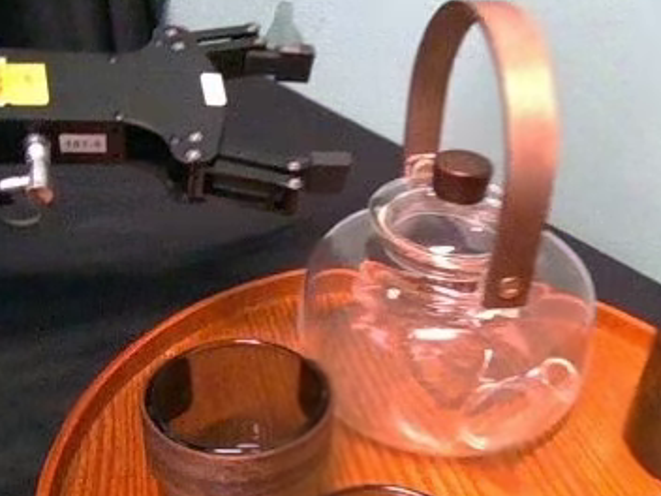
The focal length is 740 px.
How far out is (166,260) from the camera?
48.6 centimetres

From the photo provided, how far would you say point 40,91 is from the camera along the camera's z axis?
32.7 cm

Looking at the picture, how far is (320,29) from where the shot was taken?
761 mm

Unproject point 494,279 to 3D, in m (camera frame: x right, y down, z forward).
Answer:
(0.063, 0.012, 0.282)

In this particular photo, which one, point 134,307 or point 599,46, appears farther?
point 599,46

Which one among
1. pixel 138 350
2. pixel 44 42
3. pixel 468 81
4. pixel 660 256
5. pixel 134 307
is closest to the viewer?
pixel 138 350

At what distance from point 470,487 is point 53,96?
243mm

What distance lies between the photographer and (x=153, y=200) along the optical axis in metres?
0.564

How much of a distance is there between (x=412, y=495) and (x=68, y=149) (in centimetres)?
20.5

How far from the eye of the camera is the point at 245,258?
0.493m

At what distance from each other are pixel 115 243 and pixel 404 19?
31.9 centimetres

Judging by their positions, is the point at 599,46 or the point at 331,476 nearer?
the point at 331,476

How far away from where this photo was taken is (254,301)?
0.431m

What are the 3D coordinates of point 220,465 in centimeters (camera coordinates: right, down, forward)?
(-3.7, 7.4, 25.0)

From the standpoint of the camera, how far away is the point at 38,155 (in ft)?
1.031

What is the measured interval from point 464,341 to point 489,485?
0.233 ft

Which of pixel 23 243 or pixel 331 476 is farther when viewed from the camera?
pixel 23 243

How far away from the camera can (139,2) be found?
97.2 cm

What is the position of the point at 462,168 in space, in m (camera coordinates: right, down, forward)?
(0.057, -0.034, 0.320)

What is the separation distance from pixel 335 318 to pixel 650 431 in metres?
0.152

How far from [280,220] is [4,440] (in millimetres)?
256

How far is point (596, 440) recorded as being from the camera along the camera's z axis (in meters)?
0.342

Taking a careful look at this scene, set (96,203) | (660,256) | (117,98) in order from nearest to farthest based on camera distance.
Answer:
(117,98) < (660,256) < (96,203)
